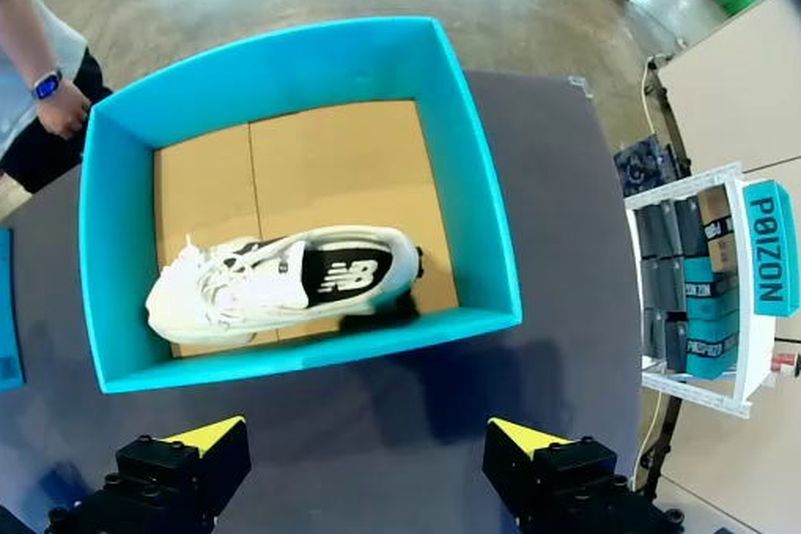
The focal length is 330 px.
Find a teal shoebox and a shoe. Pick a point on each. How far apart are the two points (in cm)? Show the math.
Teal shoebox: pixel (358, 59), depth ≈ 27.6 cm
Shoe: pixel (232, 290), depth ≈ 27.1 cm
Difference in the image plane ≈ 26.6 cm
Depth difference = 27.6 − 27.1 = 0.5 cm
Distance = √(difference in the image plane² + depth difference²) = √(26.6² + 0.5²) = 26.6 cm
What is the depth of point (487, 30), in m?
1.15
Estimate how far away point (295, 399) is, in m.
0.37
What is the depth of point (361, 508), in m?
0.38
